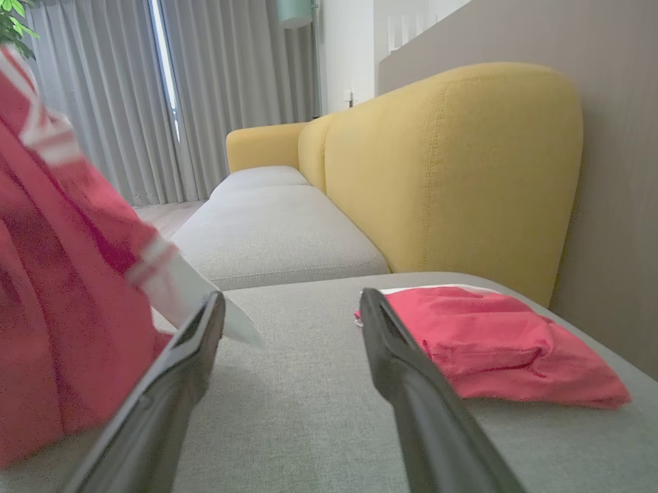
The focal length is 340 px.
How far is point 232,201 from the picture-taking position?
125.3cm

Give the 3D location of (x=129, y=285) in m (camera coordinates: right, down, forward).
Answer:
(-0.141, 0.027, 0.223)

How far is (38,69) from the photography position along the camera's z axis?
301.7 centimetres

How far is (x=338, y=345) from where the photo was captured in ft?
1.113

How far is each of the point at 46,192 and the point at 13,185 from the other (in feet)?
0.066

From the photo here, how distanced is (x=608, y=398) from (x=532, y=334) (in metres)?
0.069

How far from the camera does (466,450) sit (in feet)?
0.196

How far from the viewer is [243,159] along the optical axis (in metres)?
2.825

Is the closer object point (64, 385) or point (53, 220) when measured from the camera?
point (53, 220)

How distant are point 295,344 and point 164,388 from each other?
284mm

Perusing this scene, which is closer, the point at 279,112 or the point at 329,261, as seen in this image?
the point at 329,261

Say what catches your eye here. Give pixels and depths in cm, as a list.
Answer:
- yellow backrest (452,170): 61.7 cm

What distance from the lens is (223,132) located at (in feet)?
11.602

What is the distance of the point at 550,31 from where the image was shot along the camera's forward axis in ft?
2.414

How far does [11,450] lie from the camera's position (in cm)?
19.2

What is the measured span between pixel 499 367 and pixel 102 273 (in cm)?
29.4

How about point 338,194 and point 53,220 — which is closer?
point 53,220

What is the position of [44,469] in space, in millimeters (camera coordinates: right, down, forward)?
(-201, 158, 199)
